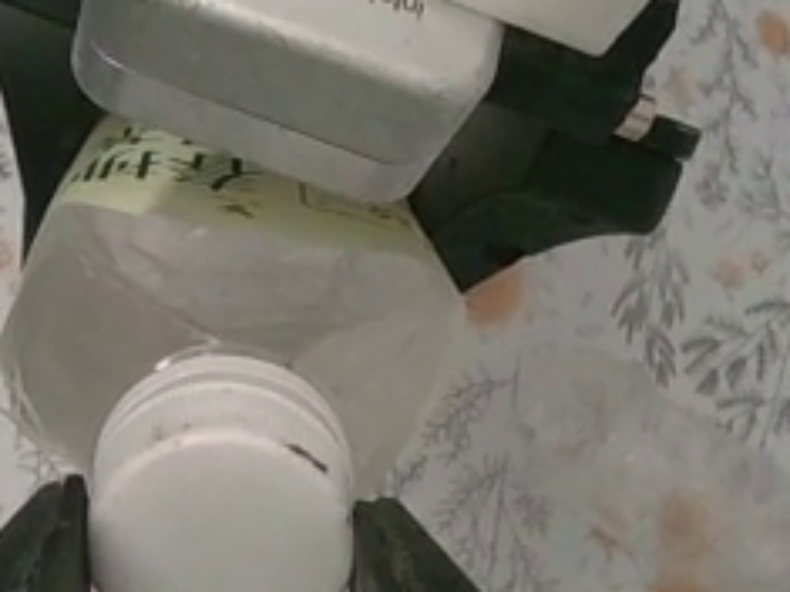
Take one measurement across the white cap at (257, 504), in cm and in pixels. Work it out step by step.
Physical size ≈ 2.8 cm
Opposite edges: (92, 504), (354, 504)
Size in the image = 354 - 92 = 262 px
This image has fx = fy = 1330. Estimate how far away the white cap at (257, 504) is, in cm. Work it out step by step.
Depth = focal length * physical size / size in the image = 1330 * 2.8 / 262 = 14.2 cm
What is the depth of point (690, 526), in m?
0.571
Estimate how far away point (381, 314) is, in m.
0.175
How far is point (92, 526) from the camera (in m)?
0.143
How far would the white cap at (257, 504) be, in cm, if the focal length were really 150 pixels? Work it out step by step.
Depth = focal length * physical size / size in the image = 150 * 2.8 / 262 = 1.6 cm
